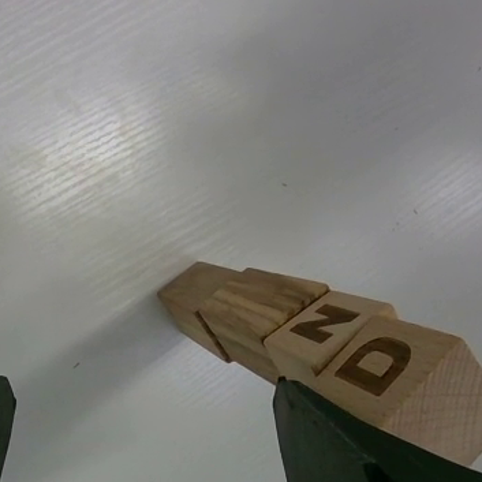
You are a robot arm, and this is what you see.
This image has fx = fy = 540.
> Is the wood cube at pixel (256, 302) found on the right side of the jaws from the camera's view? Answer in JSON.
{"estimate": true}
> Is the wood block at pixel (407, 377) found on the right side of the jaws from the camera's view? Answer in JSON.
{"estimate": true}
> what's the forward distance to the wood cube at pixel (256, 302) from the fingertips along the tool axis
Measure in cm. Answer in JSON.
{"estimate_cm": 4.8}
